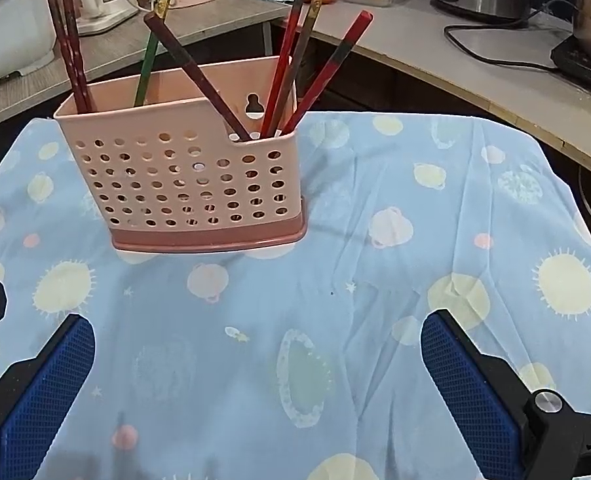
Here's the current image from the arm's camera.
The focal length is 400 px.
**Is the spot at pixel [200, 300] at a shallower depth than the spot at pixel [331, 444]? (Y/N)**
N

**Could you figure out which of the spot at pixel [58, 129] and the spot at pixel [491, 262] is farther away? Answer in a sentence.**
The spot at pixel [58, 129] is the farther one.

**Work out how far the spot at pixel [31, 259] is from the camera's viewpoint. Tell me briefly.**
About 35.4 centimeters from the camera.

